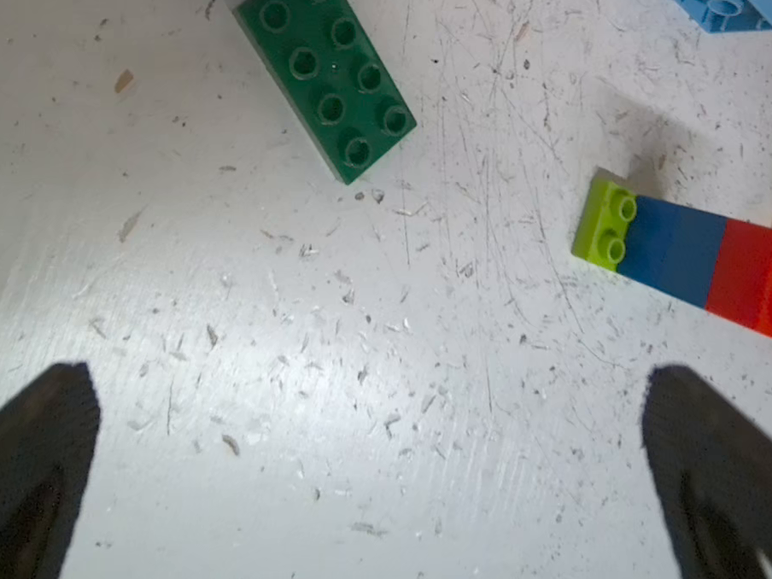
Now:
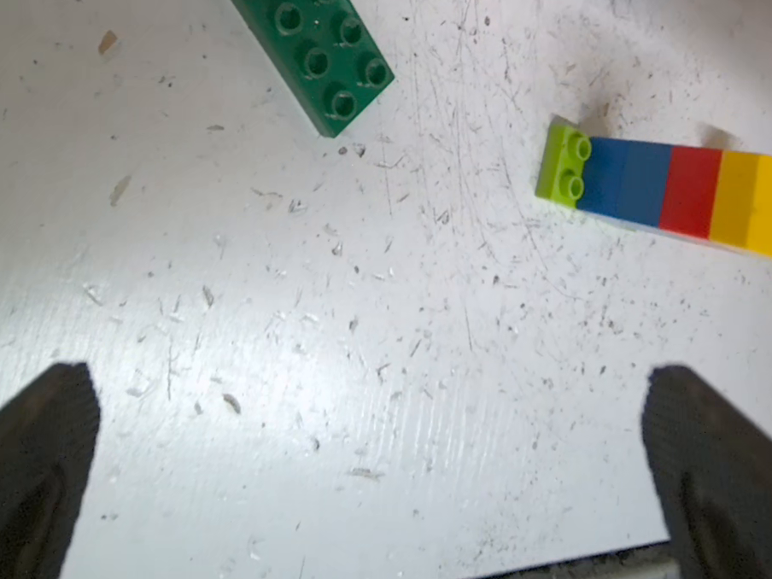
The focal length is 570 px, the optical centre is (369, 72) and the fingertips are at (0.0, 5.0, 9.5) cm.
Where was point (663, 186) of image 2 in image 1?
[714, 261]
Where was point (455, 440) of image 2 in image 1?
[468, 504]
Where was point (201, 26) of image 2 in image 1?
[218, 66]
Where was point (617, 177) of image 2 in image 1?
[664, 243]
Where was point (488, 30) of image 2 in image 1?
[527, 74]
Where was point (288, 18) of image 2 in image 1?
[303, 63]
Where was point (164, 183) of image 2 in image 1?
[173, 221]
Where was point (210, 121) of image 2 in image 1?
[223, 162]
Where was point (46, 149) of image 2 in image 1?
[59, 183]
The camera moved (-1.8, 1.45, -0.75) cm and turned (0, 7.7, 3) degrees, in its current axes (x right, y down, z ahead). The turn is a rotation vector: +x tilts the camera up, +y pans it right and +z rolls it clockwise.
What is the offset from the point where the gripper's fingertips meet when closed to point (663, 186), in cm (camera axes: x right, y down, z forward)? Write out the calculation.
Match in image 1: (714, 261)
Lens distortion: small, but non-square pixels can throw off triangulation
Estimated depth ≈ 22.2 cm
Right of the camera ≈ 11.5 cm
Down from the camera ≈ 4.2 cm
From the fingertips = (right, down, depth) - fingertips = (11.5, 4.2, 22.2) - (0.0, 5.0, 9.5) = (11.5, -0.8, 12.7) cm
If I closed now, would that point be between the fingertips? no
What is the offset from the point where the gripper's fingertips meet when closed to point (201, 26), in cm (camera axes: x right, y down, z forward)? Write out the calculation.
Match in image 1: (218, 66)
Lens distortion: small
With the camera's turn undone = (218, 66) rotated by (0, -7.7, -3) degrees = (132, 76)
Shift in x = 132 - 201 = -69 px
Pixels from centre = 132 - 369 = -237 px
Depth = (focal length × move right - pixels from centre × move ahead) / shift = (570 × (-1.8) - (-237) × (-0.75)) / (-69) = (-1026 - 177.75) / (-69) = -1203.75 / (-69) = 17.4 cm
Right of the camera = (x - centre x) × depth / focal length = (201 - 369) × 17.4 / 570 = -5.1 cm
Down from the camera = (y - centre y) × depth / focal length = (26 - 72) × 17.4 / 570 = -1.4 cm
From the fingertips = (right, down, depth) - fingertips = (-5.1, -1.4, 17.4) - (0.0, 5.0, 9.5) = (-5.1, -6.4, 7.9) cm
If I closed now, would that point be between the fingertips? no
